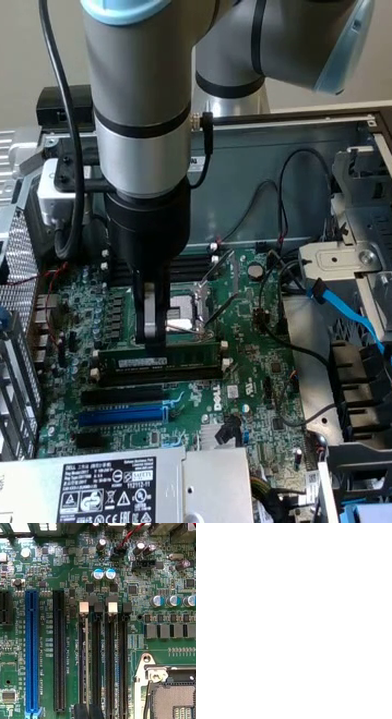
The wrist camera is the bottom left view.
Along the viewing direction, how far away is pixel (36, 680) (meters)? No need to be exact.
Maybe 0.19 m.
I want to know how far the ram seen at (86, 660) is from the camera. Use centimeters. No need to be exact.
19 cm from the camera.
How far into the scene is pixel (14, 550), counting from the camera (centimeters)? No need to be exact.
Close to 19 cm.
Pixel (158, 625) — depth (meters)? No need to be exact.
Approximately 0.20 m.
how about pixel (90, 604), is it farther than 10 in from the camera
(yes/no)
No.
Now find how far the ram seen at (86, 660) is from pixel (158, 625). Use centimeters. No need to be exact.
The distance is about 6 cm.
